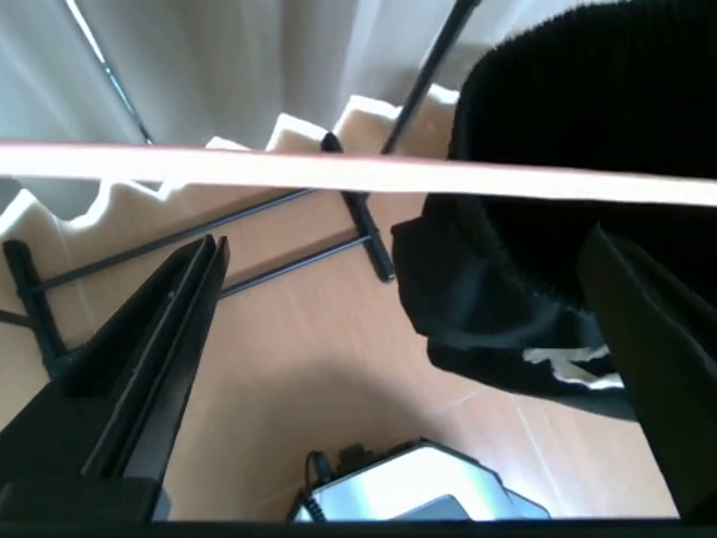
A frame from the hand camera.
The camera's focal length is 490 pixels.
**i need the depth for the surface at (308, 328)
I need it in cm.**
120.0 cm from the camera.

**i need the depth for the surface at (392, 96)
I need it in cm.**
124.8 cm from the camera.

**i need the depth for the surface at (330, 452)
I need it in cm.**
112.5 cm from the camera.

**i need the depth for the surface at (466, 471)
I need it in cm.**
86.2 cm from the camera.

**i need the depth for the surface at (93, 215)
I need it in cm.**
119.3 cm from the camera.

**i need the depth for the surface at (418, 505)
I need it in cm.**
85.7 cm from the camera.

